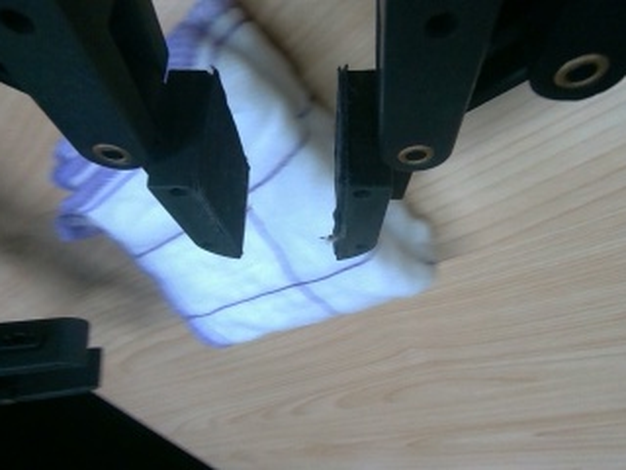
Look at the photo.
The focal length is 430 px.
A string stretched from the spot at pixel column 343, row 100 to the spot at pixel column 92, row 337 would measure thirty-five centimetres.
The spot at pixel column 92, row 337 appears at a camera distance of thirty-six centimetres.
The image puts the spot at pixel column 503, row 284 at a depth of nineteen centimetres.
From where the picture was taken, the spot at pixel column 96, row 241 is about twenty-six centimetres away.
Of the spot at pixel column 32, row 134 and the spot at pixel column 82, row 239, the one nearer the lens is the spot at pixel column 32, row 134.
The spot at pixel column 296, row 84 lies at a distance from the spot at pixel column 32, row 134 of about fifteen centimetres.
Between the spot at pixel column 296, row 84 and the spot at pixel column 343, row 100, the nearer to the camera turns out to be the spot at pixel column 343, row 100.
